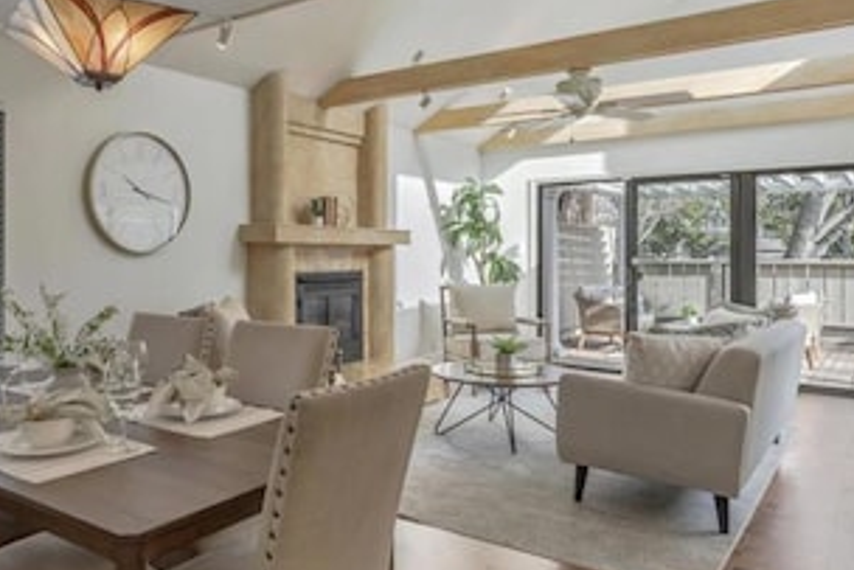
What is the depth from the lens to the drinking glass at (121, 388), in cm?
212.1
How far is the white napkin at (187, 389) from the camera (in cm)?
218.8
